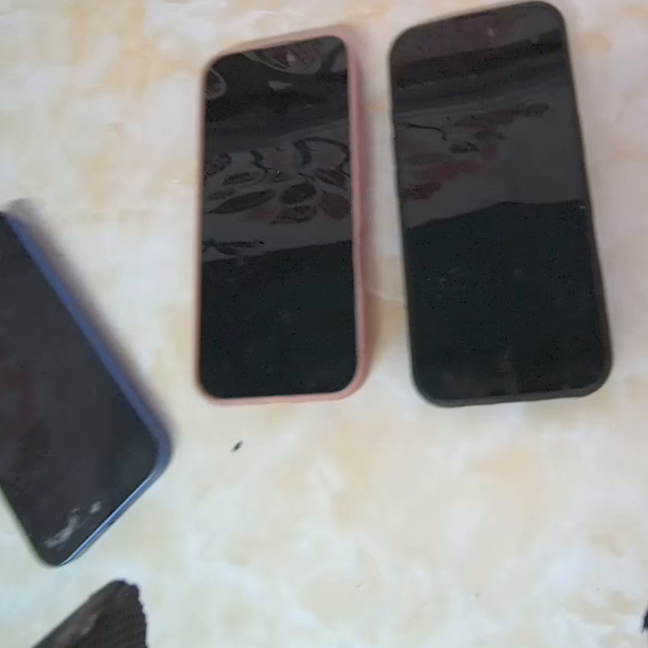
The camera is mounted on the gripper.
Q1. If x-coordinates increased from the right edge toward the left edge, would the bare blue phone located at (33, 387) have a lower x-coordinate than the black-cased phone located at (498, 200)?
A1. no

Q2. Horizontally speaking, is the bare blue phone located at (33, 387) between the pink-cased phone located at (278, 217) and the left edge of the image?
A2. yes

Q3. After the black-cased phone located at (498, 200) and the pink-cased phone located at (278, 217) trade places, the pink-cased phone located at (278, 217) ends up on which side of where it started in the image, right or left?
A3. right

